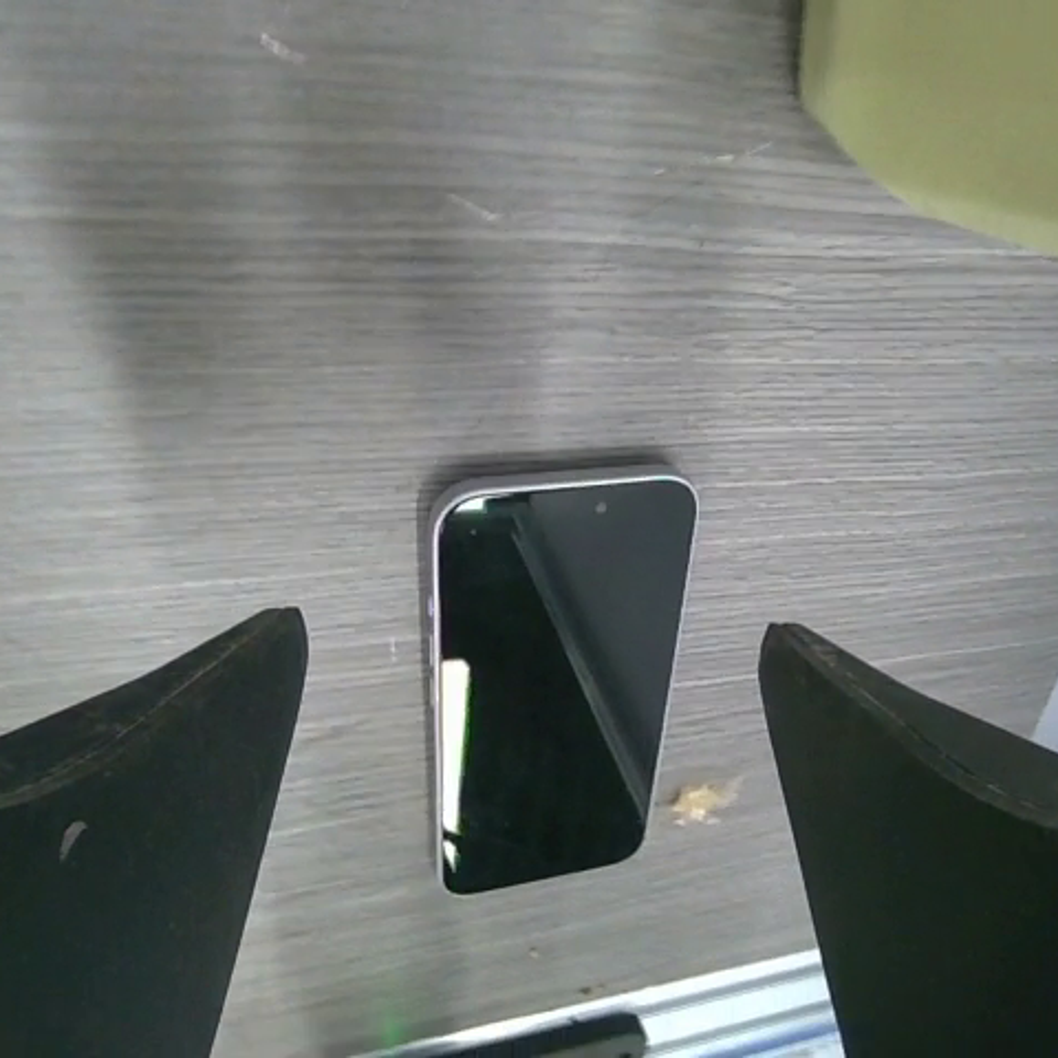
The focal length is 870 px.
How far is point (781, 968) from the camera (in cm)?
37.0
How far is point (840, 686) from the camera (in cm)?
10.8
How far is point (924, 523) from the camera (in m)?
0.272
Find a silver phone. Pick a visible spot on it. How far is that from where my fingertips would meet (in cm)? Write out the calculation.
Where the fingertips would meet: pixel (527, 632), depth ≈ 14.9 cm
Silver phone: pixel (556, 578), depth ≈ 22.9 cm
Ahead = object depth - fingertip depth = 22.9 - 14.9 = 8.0 cm
Right of the fingertips ≈ 0.6 cm
Down from the fingertips ≈ -0.5 cm
Total distance = √(ahead² + right² + down²) = √(8.0² + 0.6² + (-0.5)²) = 8.0 cm
